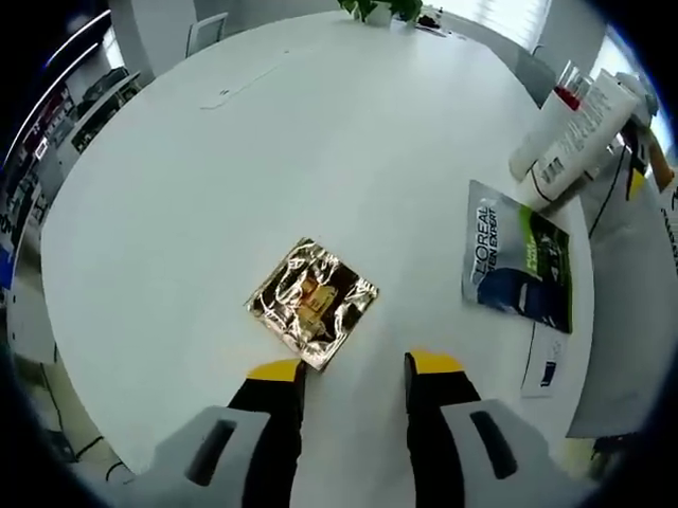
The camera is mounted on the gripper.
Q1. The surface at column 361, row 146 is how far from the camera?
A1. That's 18.9 cm.

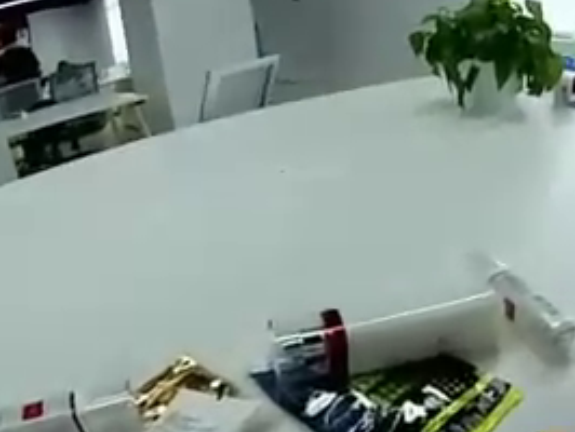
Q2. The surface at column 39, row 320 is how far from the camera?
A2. That's 39.5 cm.

